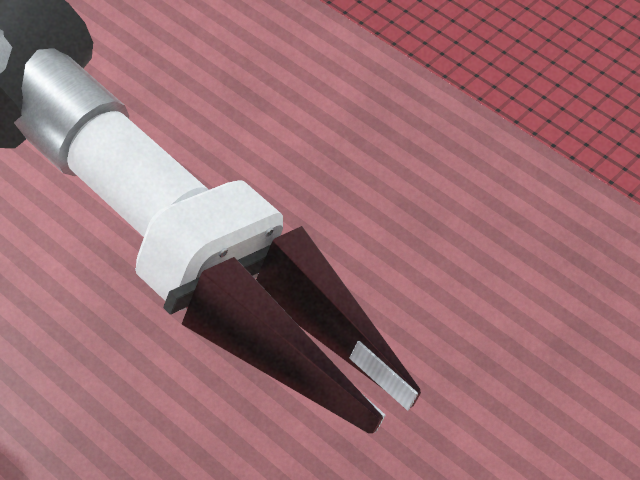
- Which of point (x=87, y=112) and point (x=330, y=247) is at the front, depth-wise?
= point (x=87, y=112)
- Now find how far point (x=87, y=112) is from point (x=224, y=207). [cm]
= 9.0
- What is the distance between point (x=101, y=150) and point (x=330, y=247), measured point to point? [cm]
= 37.2
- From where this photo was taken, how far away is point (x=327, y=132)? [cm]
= 110.8
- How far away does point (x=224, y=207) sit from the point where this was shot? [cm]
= 67.0
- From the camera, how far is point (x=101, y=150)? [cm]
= 68.8
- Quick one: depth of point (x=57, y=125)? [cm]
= 69.5
